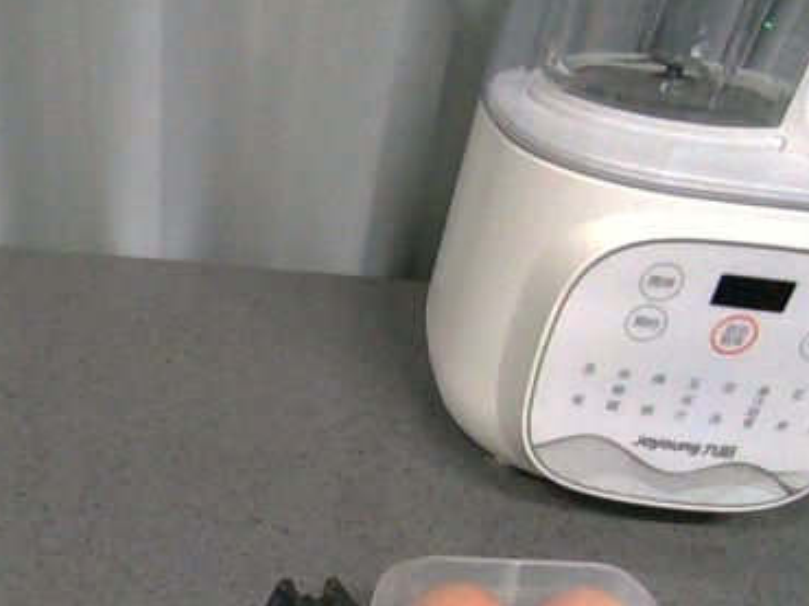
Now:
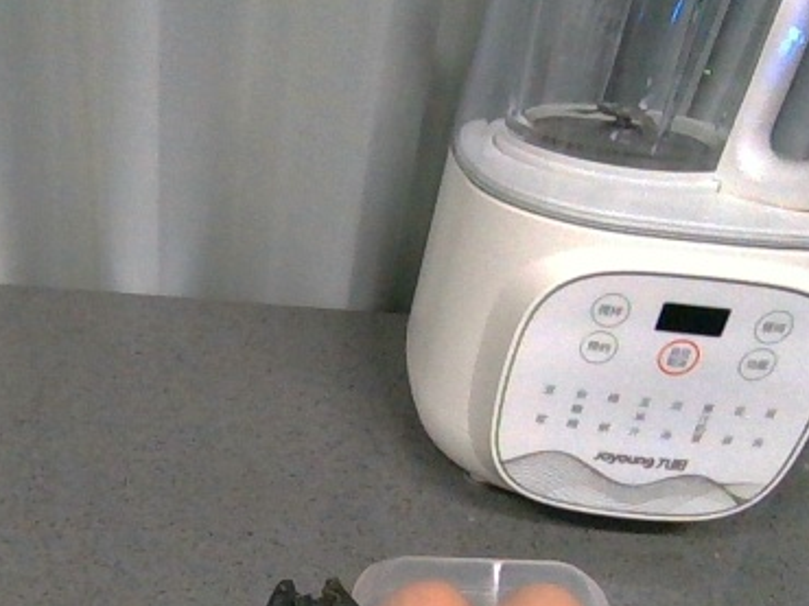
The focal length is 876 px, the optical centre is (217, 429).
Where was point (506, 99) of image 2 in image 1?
[544, 46]
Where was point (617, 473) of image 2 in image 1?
[659, 460]
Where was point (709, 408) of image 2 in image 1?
[765, 390]
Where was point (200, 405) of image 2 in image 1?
[204, 379]
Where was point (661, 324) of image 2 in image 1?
[717, 298]
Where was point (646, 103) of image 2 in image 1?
[699, 52]
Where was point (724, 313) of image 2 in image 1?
[789, 287]
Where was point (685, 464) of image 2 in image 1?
[734, 451]
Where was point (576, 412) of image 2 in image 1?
[617, 393]
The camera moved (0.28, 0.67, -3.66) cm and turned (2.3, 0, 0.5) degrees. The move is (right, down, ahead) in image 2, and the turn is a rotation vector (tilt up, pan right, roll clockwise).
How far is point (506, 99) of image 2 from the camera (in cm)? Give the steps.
Same point in image 1: (544, 46)
Lens distortion: small
With the camera's turn undone = (544, 46) rotated by (-2.3, 0, -0.5) degrees = (535, 84)
Parallax in x = 535 - 506 = 29 px
Pixels from centre = 535 - 217 = 318 px
Depth = (focal length * move right - pixels from centre * move ahead) / parallax = (876 * 0.28 - 318 * (-3.66)) / 29 = (245.28 - (-1163.88)) / 29 = 1409.16 / 29 = 48.6 cm
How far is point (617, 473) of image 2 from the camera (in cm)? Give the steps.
Same point in image 1: (659, 460)
Lens distortion: small
With the camera's turn undone = (659, 460) rotated by (-2.3, 0, -0.5) degrees = (660, 491)
Parallax in x = 660 - 617 = 43 px
Pixels from centre = 660 - 217 = 443 px
Depth = (focal length * move right - pixels from centre * move ahead) / parallax = (876 * 0.28 - 443 * (-3.66)) / 43 = (245.28 - (-1621.38)) / 43 = 1866.66 / 43 = 43.4 cm
